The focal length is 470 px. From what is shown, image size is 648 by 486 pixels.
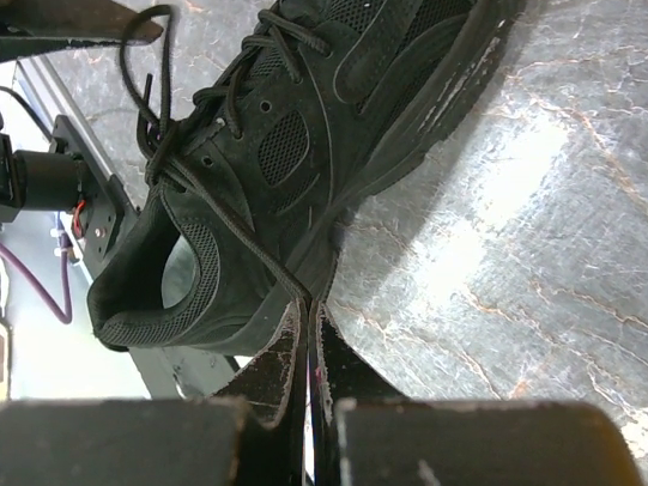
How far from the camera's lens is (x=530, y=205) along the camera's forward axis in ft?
0.663

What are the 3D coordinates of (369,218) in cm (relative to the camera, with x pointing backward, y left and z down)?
(-25.9, -2.5, -1.3)

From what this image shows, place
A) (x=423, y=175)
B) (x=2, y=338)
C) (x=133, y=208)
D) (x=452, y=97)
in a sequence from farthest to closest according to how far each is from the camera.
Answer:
(x=2, y=338)
(x=133, y=208)
(x=423, y=175)
(x=452, y=97)

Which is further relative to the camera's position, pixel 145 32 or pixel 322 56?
pixel 145 32

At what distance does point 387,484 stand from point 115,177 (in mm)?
497

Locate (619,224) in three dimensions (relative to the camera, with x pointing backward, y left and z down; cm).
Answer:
(-18.0, -11.4, -0.7)

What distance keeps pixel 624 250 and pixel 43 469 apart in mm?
201

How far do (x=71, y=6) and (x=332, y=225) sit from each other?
160mm

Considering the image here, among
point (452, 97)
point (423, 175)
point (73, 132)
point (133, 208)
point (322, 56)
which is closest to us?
point (322, 56)

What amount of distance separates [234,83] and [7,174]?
0.363 meters

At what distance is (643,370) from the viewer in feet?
0.578

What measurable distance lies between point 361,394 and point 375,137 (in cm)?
14.5

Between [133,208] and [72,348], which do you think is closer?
[133,208]

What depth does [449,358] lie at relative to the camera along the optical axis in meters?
0.229

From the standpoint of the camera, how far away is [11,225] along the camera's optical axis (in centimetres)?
70.6

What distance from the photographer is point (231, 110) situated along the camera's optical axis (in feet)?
0.578

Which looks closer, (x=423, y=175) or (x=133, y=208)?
(x=423, y=175)

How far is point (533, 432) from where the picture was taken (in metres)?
0.033

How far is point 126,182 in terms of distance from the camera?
0.456 metres

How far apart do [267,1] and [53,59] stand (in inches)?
16.29

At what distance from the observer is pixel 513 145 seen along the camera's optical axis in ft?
0.676

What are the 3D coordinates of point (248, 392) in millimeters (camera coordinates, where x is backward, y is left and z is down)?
(-79, 13, 25)

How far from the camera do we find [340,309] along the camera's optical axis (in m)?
0.275
